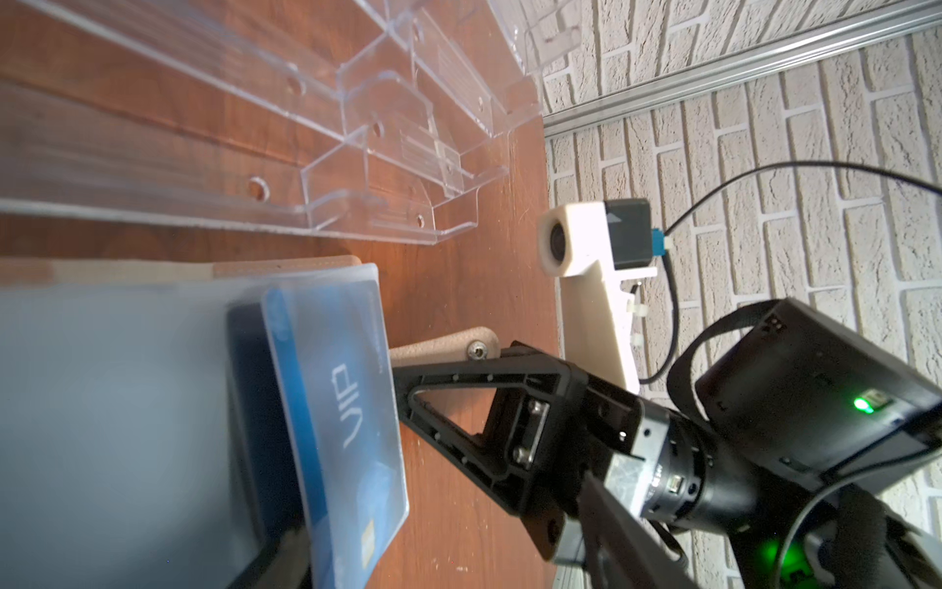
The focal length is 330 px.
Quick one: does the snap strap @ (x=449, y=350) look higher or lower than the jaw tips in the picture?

higher

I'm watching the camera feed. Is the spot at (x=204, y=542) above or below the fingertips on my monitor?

below

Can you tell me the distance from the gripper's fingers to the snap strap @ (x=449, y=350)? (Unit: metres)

0.067 m

